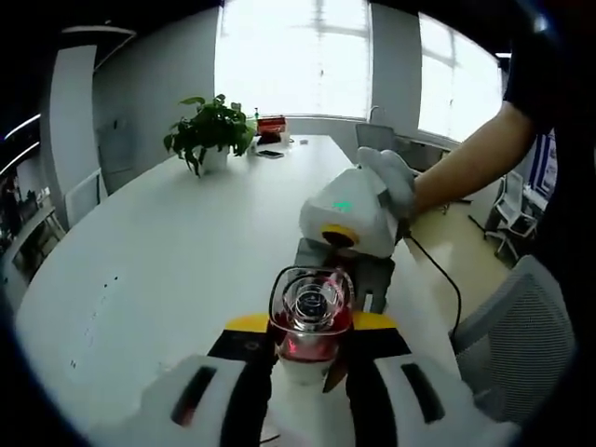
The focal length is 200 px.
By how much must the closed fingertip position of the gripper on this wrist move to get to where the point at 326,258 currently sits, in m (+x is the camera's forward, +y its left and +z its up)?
(0.054, -0.025, 0.018)

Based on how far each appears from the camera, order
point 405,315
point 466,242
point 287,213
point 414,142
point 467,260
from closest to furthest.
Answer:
1. point 405,315
2. point 287,213
3. point 467,260
4. point 466,242
5. point 414,142

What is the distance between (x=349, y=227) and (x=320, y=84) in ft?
7.510

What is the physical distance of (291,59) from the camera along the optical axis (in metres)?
1.625

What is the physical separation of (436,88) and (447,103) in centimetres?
27.2

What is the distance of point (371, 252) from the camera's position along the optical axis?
141mm

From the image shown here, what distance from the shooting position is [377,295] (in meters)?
0.154

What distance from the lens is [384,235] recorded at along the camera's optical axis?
125 millimetres

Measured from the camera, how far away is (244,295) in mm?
275

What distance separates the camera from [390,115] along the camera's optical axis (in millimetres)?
1885

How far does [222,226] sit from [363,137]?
139.7 centimetres

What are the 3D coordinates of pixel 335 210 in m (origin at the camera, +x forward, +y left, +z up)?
(0.125, -0.021, 0.008)

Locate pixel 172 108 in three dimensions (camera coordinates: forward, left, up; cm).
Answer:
(175.0, 161.8, 142.5)

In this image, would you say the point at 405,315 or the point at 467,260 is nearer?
the point at 405,315

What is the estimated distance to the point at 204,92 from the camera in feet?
5.660

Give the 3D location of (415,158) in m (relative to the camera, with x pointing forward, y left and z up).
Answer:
(1.915, -1.305, 0.737)

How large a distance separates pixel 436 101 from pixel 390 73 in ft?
2.481

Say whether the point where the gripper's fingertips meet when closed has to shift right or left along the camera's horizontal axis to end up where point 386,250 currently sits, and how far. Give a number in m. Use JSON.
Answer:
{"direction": "right", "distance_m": 0.065}

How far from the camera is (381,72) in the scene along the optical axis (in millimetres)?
1603

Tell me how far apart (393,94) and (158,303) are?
8.347 ft

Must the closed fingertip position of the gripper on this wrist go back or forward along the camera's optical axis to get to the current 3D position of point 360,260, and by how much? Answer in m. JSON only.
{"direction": "forward", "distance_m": 0.043}

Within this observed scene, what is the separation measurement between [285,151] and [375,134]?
0.896 meters

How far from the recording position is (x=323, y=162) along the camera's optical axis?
0.869m

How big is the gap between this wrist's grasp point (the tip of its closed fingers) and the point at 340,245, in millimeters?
48

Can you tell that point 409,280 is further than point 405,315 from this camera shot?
Yes

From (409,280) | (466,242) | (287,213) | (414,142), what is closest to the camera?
(409,280)

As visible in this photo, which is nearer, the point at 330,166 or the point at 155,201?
the point at 155,201
